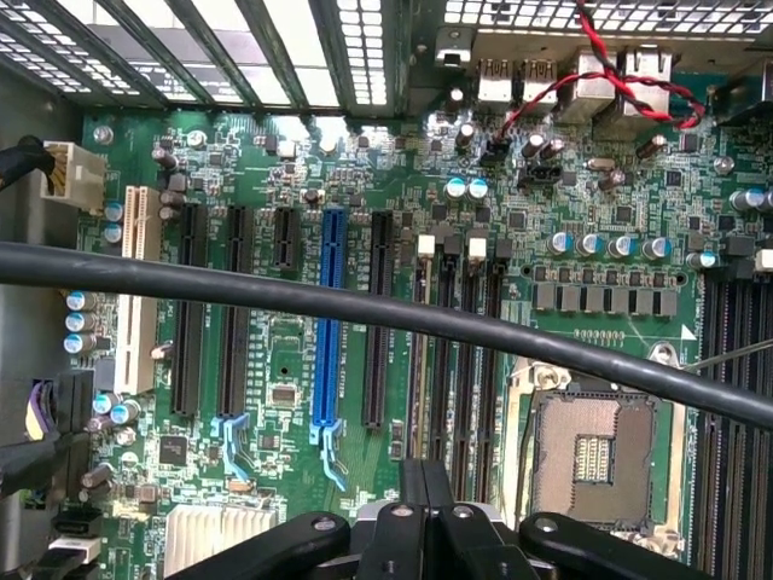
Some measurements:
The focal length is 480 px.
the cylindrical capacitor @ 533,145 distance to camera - 196 millimeters
